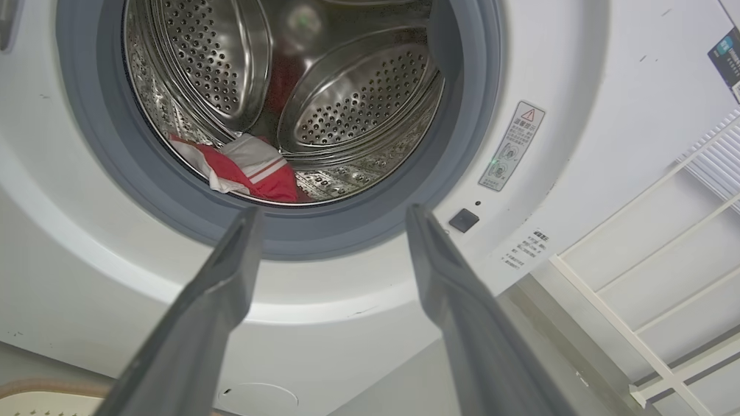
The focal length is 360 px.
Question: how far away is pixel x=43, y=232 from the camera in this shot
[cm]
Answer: 30.3 centimeters.

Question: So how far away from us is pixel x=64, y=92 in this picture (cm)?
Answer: 25.5 centimeters.

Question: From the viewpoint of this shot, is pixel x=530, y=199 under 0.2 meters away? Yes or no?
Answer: No.

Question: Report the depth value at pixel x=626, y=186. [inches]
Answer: 13.2 inches.

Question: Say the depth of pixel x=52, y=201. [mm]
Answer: 305 millimeters.

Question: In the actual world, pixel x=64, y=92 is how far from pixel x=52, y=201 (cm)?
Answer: 11.2 centimeters.

